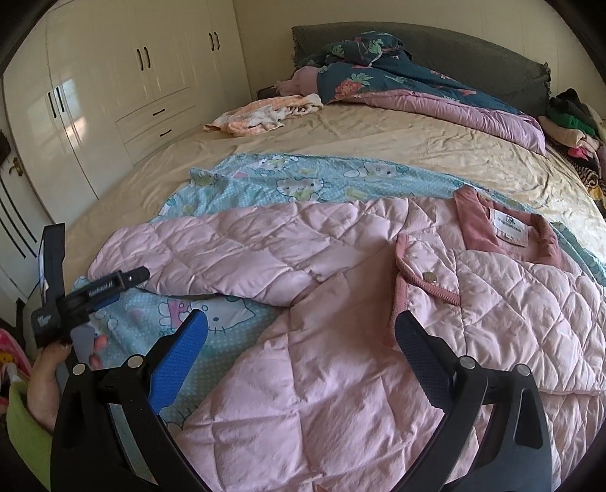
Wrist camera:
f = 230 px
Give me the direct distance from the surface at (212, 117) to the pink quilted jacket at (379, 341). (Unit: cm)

240.3 cm

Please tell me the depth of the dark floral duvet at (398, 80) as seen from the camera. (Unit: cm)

82.3 cm

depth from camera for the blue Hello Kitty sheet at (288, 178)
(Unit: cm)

44.4 cm

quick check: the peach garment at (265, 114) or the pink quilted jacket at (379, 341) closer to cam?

The pink quilted jacket

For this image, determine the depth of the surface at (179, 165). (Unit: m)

0.646 m

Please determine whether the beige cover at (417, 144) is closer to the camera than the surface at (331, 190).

No

